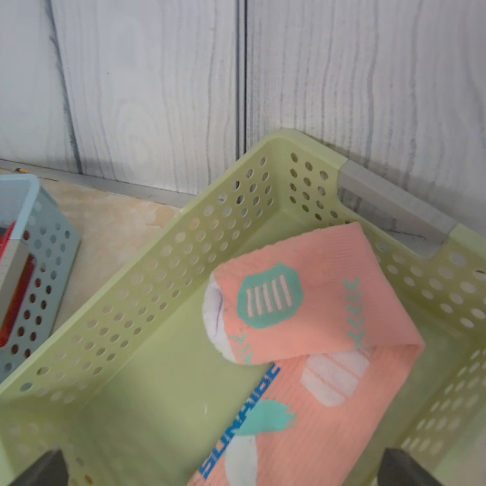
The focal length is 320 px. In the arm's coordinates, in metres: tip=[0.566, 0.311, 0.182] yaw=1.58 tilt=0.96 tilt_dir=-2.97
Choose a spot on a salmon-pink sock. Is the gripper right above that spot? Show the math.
Salmon-pink sock: at (331, 324)
Going straight down, the gripper lands at: (272, 455)
Offset right in the picture ≈ 0.047 m
Offset up in the picture ≈ 0.075 m
Picture right, in the arm's axes = (cos(yaw), sin(yaw)) = (cos(1.58), sin(1.58)) = (-0.009, 1.000)
Picture up, in the arm's axes = (-sin(yaw), cos(yaw)) = (-1.000, -0.009)
Move = offset right · picture right + offset up · picture up = 0.047 · (-0.009, 1.000) + 0.075 · (-1.000, -0.009) = (-0.075, 0.046) m
New position = tip + move = (0.566, 0.311) + (-0.075, 0.046) = (0.491, 0.357) m
Length of the move = √((-0.075)² + 0.046²) = 0.088 m
Lined up (within 0.02 m)? 0.088 ≥ 0.02, so no
